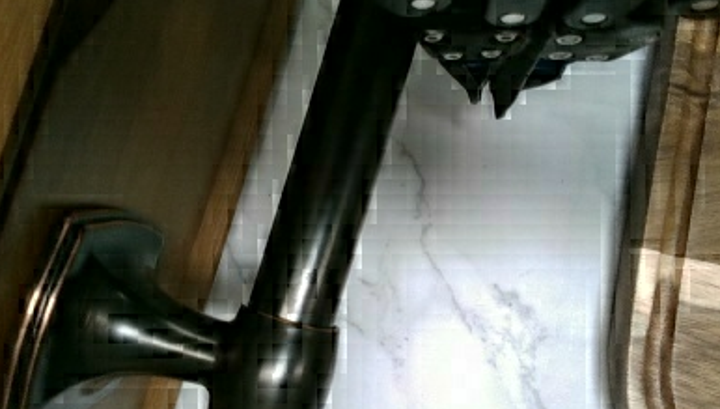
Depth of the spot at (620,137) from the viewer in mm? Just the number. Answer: 209
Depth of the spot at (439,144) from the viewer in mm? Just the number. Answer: 215
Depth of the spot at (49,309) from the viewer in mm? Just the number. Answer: 125
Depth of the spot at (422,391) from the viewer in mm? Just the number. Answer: 206
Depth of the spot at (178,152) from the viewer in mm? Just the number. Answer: 167
